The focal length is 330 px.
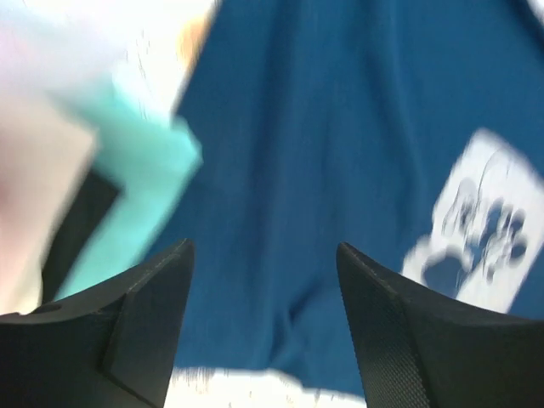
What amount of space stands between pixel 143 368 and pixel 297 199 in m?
0.185

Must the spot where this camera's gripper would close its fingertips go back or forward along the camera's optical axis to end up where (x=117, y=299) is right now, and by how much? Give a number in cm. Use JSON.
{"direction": "back", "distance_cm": 6.9}

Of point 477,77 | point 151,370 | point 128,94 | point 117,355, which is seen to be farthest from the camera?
point 477,77

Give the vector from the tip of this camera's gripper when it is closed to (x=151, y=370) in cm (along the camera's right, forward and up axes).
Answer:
(-3.2, -5.1, -3.0)

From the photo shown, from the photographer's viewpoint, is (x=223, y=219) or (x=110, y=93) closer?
(x=110, y=93)

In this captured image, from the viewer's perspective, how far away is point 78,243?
19.2 cm

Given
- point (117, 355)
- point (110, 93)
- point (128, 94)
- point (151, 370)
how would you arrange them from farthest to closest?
point (128, 94)
point (110, 93)
point (151, 370)
point (117, 355)

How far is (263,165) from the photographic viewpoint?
9.53 inches

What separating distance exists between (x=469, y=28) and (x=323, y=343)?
30.0 cm

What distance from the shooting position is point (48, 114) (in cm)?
16.1

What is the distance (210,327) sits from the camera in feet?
0.848

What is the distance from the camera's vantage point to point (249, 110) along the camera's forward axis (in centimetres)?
23.1

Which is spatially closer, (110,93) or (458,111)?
(110,93)

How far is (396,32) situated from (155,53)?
0.182 m

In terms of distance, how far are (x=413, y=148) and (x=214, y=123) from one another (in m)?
0.173

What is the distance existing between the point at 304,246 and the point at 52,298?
176 mm

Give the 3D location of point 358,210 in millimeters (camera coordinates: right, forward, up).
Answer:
(78, 281, -3)

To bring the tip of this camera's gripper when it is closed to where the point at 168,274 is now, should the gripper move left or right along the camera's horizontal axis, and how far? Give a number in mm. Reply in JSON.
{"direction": "left", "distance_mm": 31}

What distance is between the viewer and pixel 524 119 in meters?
0.326

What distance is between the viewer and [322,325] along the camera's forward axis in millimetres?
292

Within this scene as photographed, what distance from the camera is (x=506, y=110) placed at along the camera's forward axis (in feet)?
1.032

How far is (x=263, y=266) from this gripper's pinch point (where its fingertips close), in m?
0.112

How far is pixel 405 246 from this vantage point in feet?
1.015

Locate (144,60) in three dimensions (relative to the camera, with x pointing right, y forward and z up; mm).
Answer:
(-74, 204, 90)

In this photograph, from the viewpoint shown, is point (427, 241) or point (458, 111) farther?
point (427, 241)

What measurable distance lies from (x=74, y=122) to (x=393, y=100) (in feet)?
0.749

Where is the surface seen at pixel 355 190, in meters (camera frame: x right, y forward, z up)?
(0.075, 0.276, 0.013)
